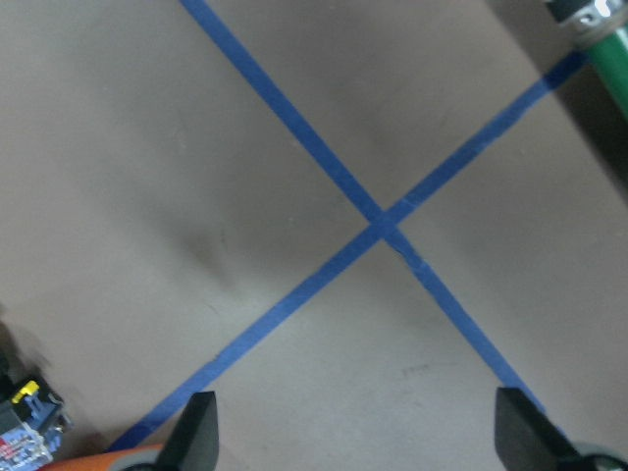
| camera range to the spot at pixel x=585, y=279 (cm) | 26.3 |
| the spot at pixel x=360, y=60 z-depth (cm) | 24.0 |
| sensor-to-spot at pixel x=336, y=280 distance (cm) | 25.2 |
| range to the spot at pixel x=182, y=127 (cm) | 23.6 |
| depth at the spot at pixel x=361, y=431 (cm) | 26.3 |
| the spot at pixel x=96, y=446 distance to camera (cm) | 25.2 |
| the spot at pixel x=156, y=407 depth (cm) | 25.2 |
